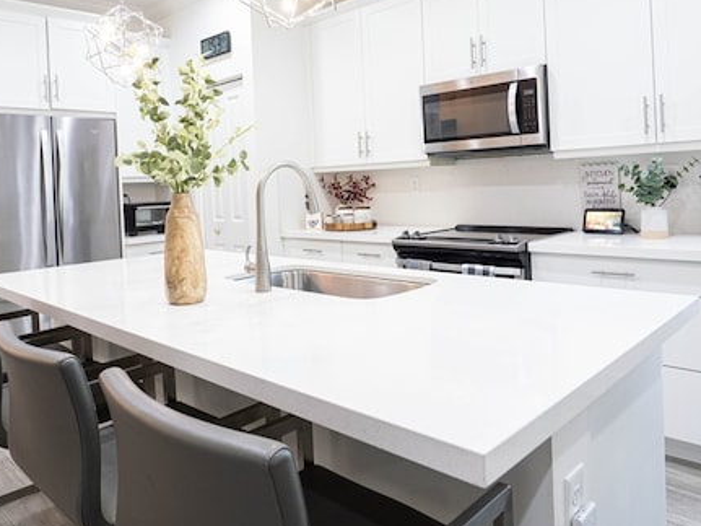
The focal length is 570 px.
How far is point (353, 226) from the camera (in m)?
3.959
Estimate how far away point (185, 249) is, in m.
1.630
